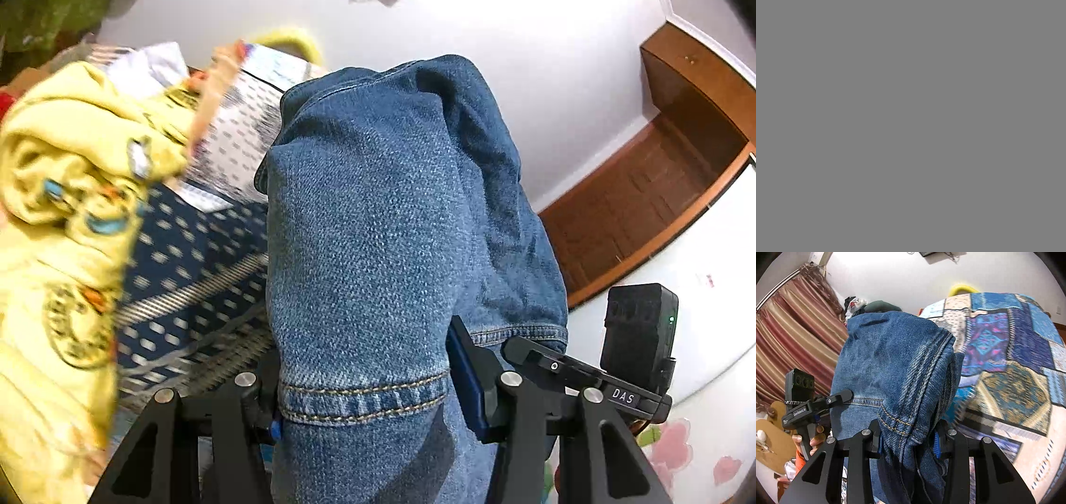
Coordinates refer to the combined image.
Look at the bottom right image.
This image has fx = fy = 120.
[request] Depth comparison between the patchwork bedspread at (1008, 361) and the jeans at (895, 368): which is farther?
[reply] The patchwork bedspread is deeper.
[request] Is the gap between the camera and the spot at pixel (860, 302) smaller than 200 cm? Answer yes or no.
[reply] yes
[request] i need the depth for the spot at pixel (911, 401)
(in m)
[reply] I'd estimate 0.076 m.
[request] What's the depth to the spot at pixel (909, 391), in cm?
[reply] About 7.7 cm from the camera.
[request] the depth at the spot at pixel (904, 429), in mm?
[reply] About 73 mm.
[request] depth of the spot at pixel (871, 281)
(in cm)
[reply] About 111.3 cm.
